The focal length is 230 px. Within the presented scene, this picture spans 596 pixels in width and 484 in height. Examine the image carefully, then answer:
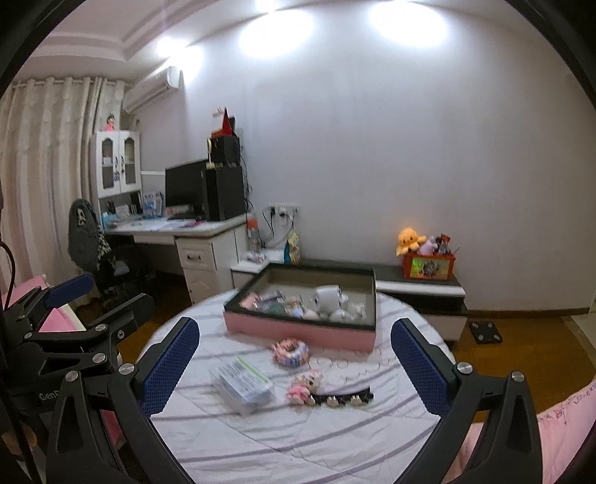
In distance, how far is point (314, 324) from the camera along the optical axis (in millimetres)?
362

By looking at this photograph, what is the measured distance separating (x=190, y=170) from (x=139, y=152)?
41.73 inches

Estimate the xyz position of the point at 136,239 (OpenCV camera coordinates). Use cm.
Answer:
(-123.2, -12.7, 149.3)

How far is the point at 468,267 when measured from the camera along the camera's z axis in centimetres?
128.7

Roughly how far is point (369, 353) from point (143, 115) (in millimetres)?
2871

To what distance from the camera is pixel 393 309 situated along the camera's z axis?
0.459m

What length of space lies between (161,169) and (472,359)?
297.6 centimetres

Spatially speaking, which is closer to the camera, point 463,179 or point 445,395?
point 445,395

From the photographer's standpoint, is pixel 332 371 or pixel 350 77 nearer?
pixel 332 371

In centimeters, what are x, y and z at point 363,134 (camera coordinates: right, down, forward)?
(44.7, -76.7, 127.3)

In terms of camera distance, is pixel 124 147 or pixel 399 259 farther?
pixel 124 147

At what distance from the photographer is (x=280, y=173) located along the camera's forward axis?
1533 mm

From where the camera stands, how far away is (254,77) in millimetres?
1347

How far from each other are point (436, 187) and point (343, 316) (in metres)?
1.293

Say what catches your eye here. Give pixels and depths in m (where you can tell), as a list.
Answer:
- striped cloth (298, 439): 0.206 m
- white desk (186, 233): 1.281 m
- low cabinet (417, 289): 1.135 m
- small pink doll clip (304, 387): 0.264 m
- black hair clip (345, 398): 0.255 m
- clear plastic case (241, 385)

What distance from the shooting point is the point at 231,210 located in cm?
149.2

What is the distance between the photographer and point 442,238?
1.276m

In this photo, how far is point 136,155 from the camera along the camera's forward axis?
190.9 cm
